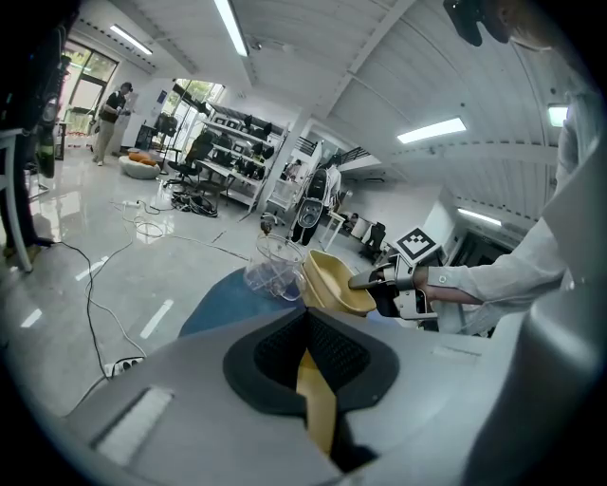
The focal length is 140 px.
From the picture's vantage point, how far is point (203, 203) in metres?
1.89

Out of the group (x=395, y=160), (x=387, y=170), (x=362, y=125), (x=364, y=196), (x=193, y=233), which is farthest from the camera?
(x=364, y=196)

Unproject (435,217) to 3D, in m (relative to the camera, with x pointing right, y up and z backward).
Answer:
(3.462, 0.592, -3.017)

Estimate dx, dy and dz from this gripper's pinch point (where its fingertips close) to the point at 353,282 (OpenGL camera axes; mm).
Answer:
(93, -35, -176)

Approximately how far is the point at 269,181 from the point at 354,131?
2330 millimetres

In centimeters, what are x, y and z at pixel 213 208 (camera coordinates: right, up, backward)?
(-138.4, 48.2, -193.9)

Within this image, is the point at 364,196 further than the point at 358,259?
Yes

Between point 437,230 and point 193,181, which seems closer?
point 193,181

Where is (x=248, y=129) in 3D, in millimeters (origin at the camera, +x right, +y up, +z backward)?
(-1112, 2189, -2322)

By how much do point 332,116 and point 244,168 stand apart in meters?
2.32

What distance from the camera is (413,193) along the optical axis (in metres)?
3.52

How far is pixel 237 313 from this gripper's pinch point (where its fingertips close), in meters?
0.14

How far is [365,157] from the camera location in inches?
172.17

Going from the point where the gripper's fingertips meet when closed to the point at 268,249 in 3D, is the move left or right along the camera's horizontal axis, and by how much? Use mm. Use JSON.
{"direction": "left", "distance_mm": 77}

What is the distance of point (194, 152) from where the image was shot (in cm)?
205.2

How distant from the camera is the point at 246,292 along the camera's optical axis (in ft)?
0.73

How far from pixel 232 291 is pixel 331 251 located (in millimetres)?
2903

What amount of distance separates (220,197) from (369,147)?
3.66m

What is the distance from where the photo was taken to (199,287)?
84.0cm

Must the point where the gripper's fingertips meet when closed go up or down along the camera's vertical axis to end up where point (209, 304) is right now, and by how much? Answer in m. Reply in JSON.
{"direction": "down", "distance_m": 0.035}

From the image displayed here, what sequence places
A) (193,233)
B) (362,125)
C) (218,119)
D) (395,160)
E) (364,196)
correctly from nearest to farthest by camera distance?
(193,233) → (218,119) → (362,125) → (395,160) → (364,196)

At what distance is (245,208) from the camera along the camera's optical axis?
2895 millimetres

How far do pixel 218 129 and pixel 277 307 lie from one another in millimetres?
3773

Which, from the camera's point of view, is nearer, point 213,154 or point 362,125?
point 362,125

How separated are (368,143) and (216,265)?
392.2cm

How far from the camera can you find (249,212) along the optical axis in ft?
8.98

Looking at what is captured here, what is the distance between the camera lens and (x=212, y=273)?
1.01 meters
